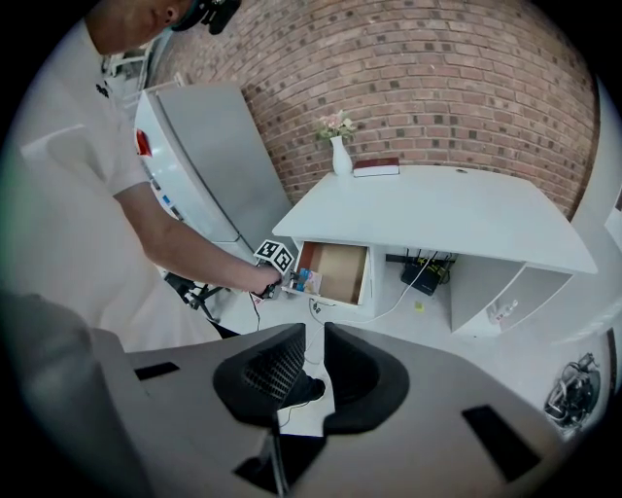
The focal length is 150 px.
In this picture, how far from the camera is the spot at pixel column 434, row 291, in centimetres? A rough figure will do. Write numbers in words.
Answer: Eighty-eight centimetres
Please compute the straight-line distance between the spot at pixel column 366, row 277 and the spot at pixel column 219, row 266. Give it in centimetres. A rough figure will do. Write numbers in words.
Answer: Forty-eight centimetres
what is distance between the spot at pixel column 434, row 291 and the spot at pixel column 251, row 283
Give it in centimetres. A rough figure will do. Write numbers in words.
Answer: One hundred twenty-three centimetres
